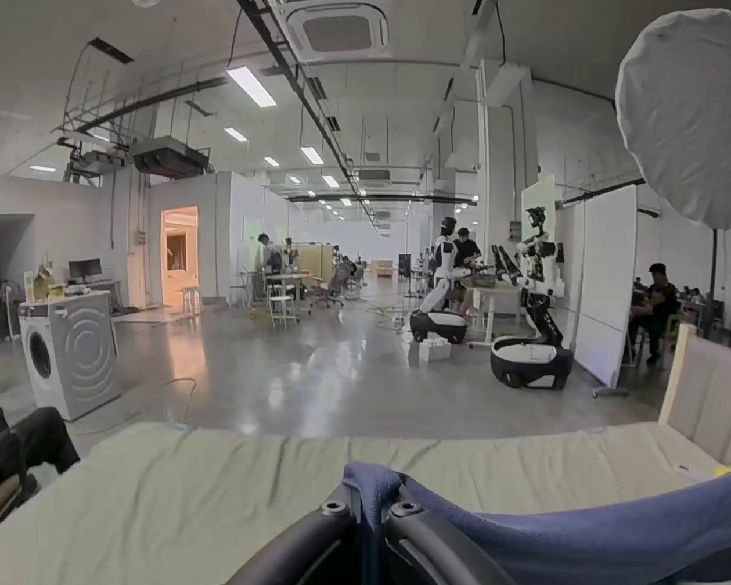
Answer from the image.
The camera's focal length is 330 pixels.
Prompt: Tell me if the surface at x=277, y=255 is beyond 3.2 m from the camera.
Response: yes

